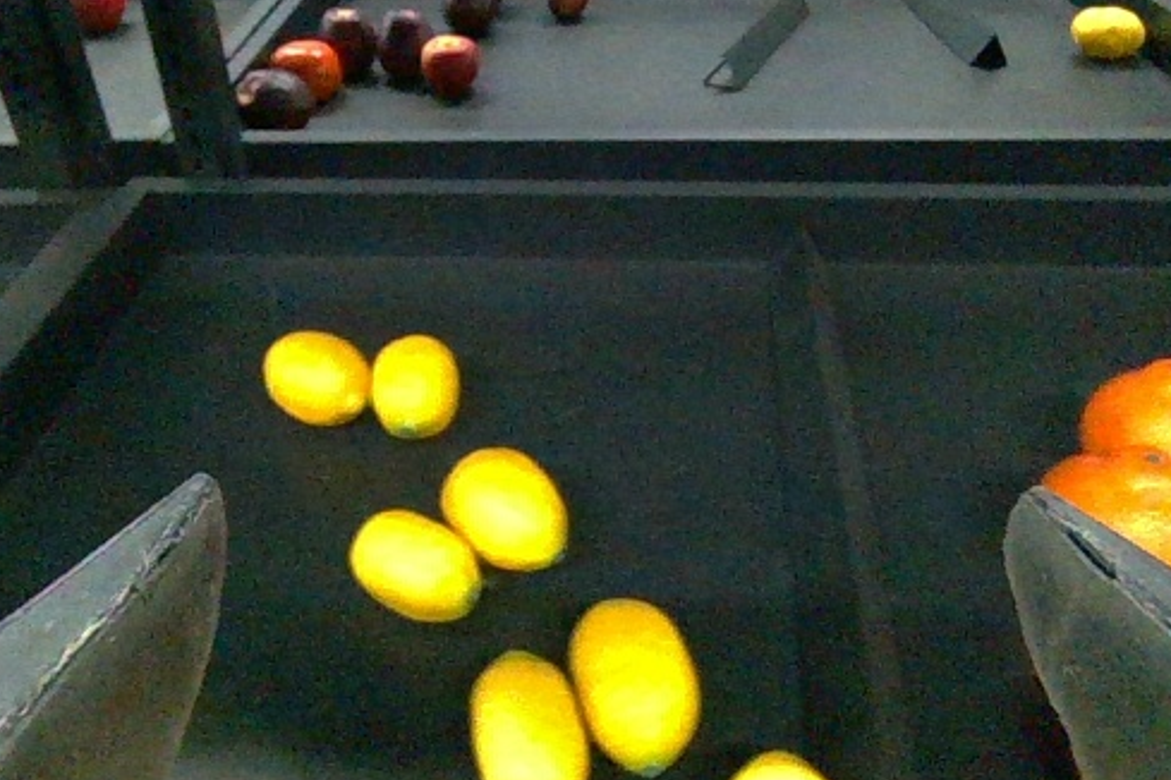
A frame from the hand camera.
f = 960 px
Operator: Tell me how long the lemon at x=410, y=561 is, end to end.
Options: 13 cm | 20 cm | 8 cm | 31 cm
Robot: 8 cm
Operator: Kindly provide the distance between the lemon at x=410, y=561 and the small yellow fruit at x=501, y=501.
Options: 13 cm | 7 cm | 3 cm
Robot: 7 cm
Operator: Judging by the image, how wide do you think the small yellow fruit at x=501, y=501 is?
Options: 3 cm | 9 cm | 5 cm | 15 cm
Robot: 9 cm
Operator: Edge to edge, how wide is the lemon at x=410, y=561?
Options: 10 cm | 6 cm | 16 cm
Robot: 6 cm
